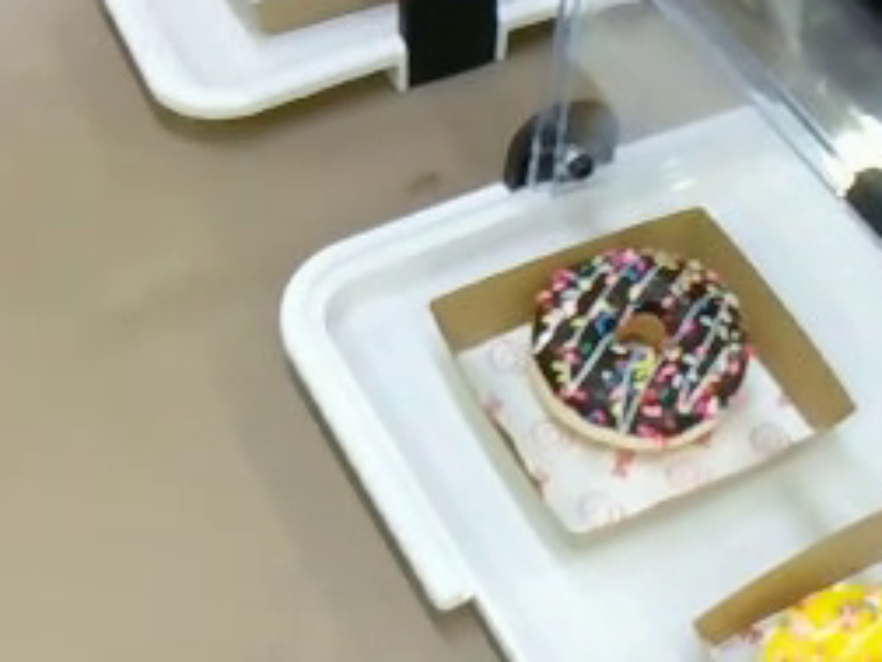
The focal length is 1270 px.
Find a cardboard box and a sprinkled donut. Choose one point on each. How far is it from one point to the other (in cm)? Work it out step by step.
Cardboard box: at (593, 488), depth ≈ 52.2 cm
Sprinkled donut: at (642, 355), depth ≈ 52.6 cm
Offset across the image ≈ 5.9 cm
Depth offset = 52.6 − 52.2 = 0.4 cm
Total distance = √(offset across the image² + depth offset²) = √(5.9² + 0.4²) = 5.9 cm
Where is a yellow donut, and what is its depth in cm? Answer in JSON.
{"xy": [859, 635], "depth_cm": 46.8}
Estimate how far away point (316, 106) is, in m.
0.63
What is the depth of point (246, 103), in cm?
58.9
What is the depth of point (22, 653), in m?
0.47
